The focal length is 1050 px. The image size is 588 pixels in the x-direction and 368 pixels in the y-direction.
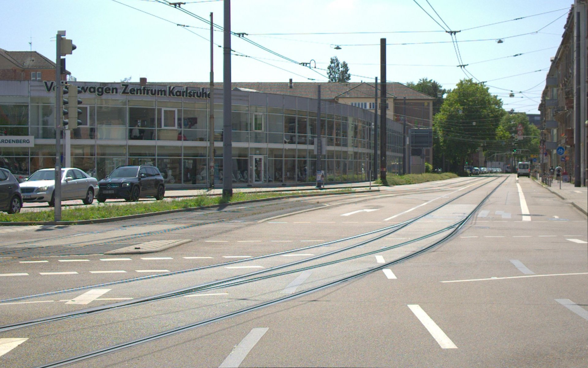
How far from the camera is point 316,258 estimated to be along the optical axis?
17.8 m

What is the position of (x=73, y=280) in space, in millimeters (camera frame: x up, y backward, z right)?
(-1337, -14145, -2942)

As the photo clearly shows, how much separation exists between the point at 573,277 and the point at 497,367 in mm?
7136

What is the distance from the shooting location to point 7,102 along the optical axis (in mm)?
69343

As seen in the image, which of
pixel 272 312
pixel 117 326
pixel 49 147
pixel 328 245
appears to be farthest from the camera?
pixel 49 147

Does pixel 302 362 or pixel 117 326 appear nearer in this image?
pixel 302 362

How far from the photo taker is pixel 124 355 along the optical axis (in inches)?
332

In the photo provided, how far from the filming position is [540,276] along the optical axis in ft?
47.9

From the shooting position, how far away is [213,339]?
29.7 feet

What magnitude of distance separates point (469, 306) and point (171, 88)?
63.7 m

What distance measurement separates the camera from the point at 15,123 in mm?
69521

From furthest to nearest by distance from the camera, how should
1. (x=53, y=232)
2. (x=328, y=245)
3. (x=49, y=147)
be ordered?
(x=49, y=147), (x=53, y=232), (x=328, y=245)

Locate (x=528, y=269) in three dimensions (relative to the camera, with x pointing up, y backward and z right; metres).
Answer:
(-1.32, -15.67, 3.52)

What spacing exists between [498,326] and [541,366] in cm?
197

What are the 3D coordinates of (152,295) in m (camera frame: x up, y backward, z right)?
(-1.36, -12.48, -1.66)

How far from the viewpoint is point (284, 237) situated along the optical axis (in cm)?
2279

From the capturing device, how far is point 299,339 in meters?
9.16

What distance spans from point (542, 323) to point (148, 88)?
64351mm

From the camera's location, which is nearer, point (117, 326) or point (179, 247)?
point (117, 326)

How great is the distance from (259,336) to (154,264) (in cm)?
737

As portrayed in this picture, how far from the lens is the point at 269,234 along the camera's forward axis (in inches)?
929

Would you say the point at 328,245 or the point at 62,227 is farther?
the point at 62,227

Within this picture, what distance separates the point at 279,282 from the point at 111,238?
8879 millimetres
